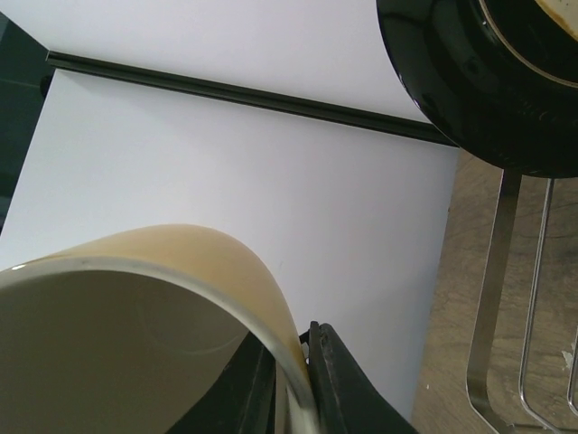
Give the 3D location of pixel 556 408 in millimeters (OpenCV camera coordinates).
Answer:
(235, 167, 305)

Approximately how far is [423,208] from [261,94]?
0.42 meters

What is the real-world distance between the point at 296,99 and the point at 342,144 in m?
0.14

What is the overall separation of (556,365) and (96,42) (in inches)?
36.44

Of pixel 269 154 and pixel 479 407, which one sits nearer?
pixel 479 407

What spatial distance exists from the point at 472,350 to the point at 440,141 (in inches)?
23.42

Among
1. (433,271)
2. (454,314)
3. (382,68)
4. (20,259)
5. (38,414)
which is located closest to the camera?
(38,414)

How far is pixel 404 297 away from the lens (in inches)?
28.21

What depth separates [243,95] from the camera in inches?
30.55

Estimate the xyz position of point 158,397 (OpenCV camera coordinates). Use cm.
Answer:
(-4.9, 6.9, 13.3)

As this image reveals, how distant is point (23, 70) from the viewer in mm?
2373

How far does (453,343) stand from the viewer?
52.4 centimetres

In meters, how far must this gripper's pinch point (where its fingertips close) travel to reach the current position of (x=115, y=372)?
0.07

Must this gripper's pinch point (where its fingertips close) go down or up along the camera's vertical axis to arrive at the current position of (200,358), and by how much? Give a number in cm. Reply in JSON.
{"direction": "down", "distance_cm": 2.6}

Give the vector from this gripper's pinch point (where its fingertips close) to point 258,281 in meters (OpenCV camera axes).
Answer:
(-0.010, -0.016, 0.003)

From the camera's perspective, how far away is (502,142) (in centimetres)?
21.1

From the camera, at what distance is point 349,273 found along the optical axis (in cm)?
73.2

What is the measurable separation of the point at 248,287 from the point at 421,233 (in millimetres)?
707

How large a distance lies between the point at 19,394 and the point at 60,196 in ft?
2.72

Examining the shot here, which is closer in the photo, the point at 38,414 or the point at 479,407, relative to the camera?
the point at 38,414

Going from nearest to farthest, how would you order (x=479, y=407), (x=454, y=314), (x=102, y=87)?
(x=479, y=407)
(x=454, y=314)
(x=102, y=87)

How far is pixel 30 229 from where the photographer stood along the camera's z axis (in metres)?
0.79

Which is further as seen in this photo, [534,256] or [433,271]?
[433,271]

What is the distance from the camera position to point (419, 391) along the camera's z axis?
0.61 meters

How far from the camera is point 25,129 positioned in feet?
7.68

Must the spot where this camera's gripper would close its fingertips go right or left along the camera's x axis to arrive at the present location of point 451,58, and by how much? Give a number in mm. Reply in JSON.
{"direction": "right", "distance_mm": 92}

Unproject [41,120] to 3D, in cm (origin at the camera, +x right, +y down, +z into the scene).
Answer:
(-58.7, -22.9, 83.0)
